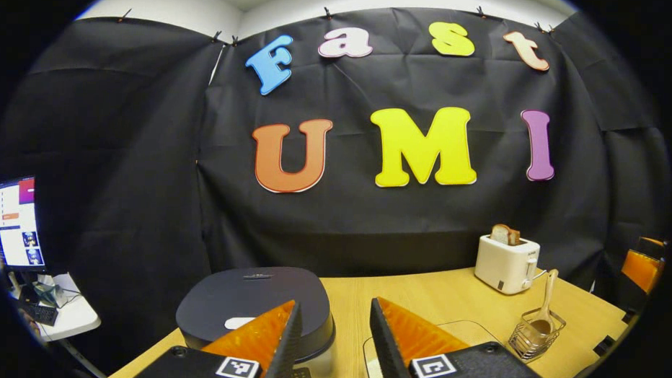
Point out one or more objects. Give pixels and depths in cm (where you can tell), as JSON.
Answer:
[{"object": "rice cooker", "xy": [264, 291], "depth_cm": 26.0}, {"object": "monitor", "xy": [16, 225]}]

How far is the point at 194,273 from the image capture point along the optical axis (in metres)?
0.716

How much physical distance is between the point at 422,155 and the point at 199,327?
67.6 centimetres

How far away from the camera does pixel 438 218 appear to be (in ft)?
2.066

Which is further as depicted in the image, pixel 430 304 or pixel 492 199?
pixel 492 199

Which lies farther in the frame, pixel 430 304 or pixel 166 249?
pixel 166 249

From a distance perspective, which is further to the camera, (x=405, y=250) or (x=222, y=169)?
(x=222, y=169)

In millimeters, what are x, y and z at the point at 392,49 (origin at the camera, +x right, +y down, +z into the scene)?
(199, -580, 665)

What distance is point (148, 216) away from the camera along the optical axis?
61.0 cm

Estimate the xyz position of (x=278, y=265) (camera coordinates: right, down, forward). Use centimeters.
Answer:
(-20.5, 30.6, 74.8)

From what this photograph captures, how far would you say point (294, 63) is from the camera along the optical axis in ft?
2.575

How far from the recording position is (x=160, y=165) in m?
0.669

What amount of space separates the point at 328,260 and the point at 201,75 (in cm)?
107.3

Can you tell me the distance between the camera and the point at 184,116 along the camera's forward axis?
29.87 inches

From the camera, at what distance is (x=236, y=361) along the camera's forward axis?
58mm

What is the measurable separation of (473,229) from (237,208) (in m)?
0.797

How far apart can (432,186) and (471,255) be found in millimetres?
295

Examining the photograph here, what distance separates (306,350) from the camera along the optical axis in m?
0.169
